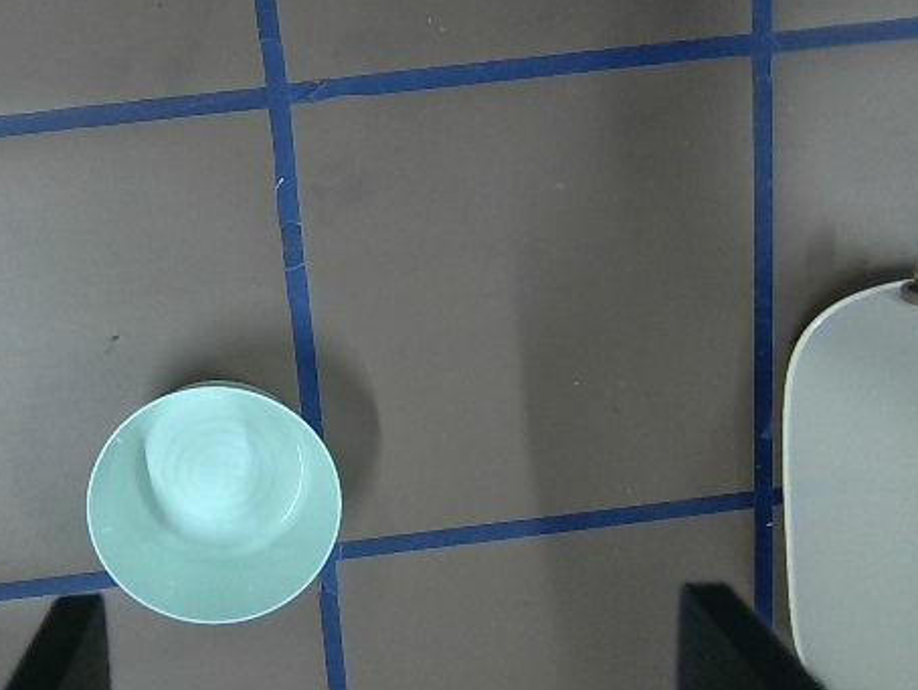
Q: What is the depth value of the mint-green bowl seen at 215,498?
(1) 291 millimetres
(2) 176 millimetres
(3) 479 millimetres
A: (3) 479 millimetres
Q: Left or right: where is the mint-green bowl seen at 215,498 relative to the jaws?
(1) left
(2) right
A: (1) left
